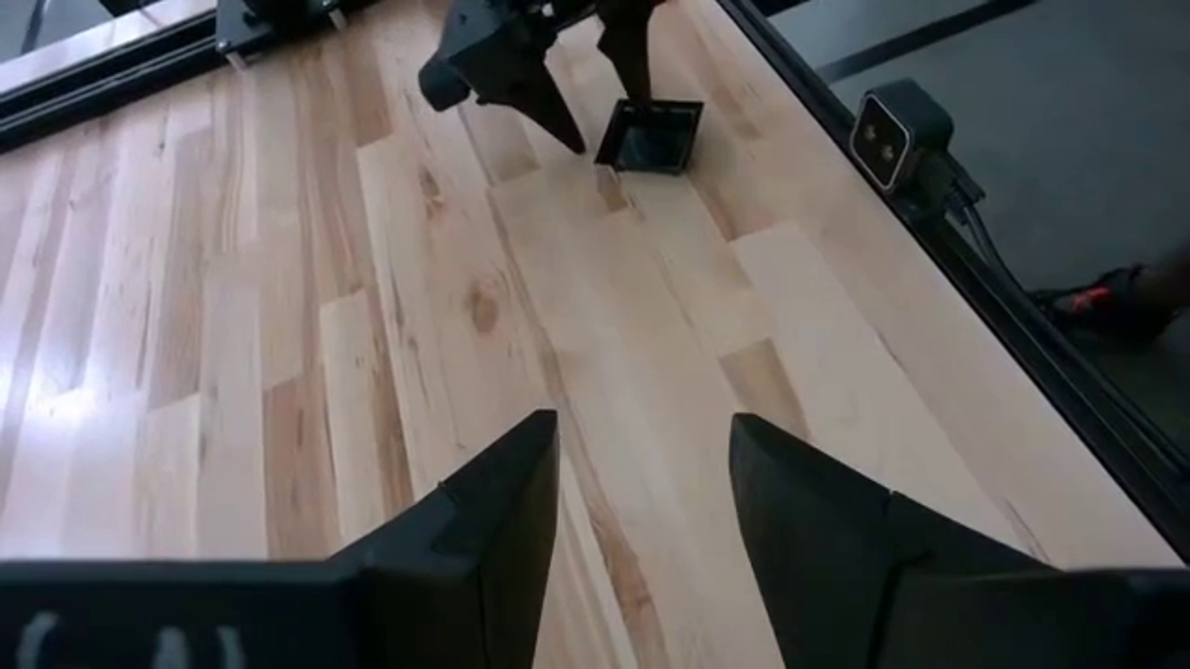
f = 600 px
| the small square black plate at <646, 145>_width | 6 cm. |
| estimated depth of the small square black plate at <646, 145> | 41 cm. |
